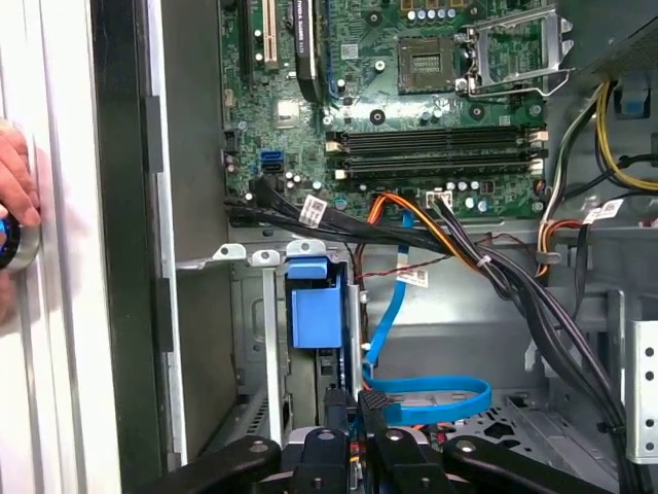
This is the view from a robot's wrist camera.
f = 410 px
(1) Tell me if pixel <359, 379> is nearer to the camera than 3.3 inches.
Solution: nope
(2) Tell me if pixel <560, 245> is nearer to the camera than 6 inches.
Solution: nope
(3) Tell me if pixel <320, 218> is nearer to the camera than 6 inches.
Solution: nope
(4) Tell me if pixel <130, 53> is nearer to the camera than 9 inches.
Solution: yep
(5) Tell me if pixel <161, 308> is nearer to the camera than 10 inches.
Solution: yep
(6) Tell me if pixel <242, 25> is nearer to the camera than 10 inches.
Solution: nope
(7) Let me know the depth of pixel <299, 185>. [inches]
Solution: approximately 12.5 inches
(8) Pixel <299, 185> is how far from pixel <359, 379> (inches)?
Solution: approximately 6.8 inches
